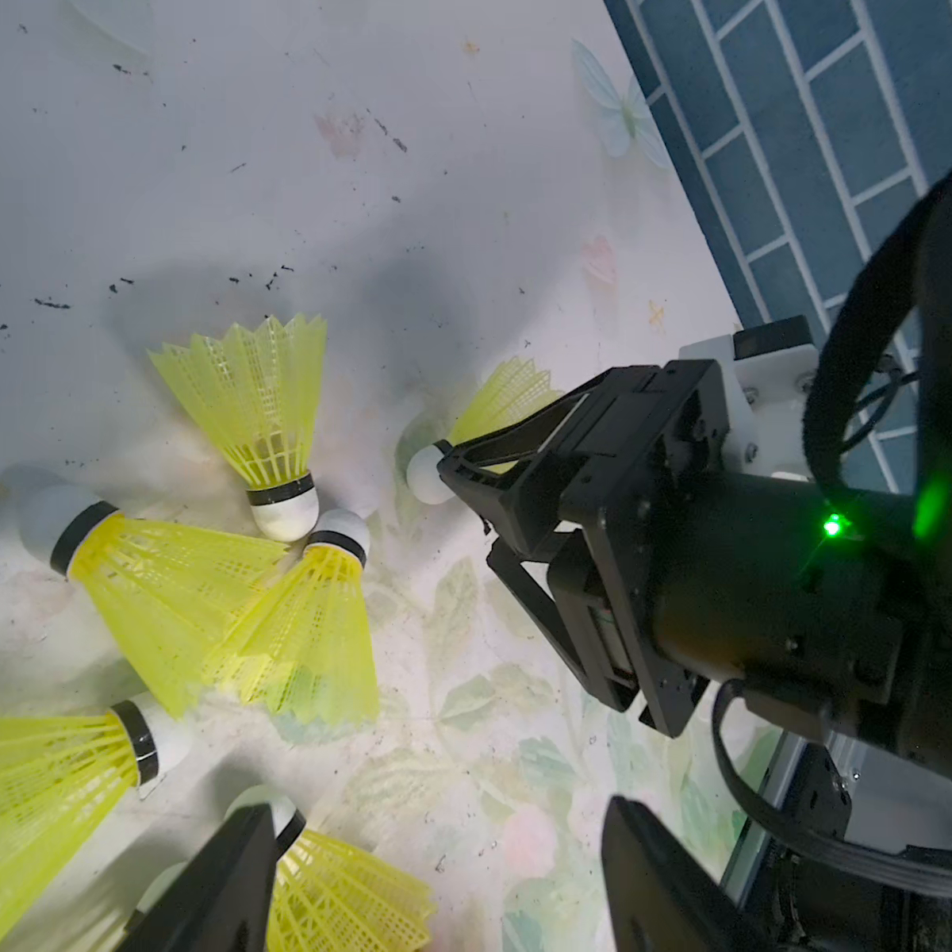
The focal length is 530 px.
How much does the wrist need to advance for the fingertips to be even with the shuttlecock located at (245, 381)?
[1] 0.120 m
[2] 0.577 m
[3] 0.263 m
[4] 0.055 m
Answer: 1
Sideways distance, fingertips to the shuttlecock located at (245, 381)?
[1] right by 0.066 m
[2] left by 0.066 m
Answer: 2
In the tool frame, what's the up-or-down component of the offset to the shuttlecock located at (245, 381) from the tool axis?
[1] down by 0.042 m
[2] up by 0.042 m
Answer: 2
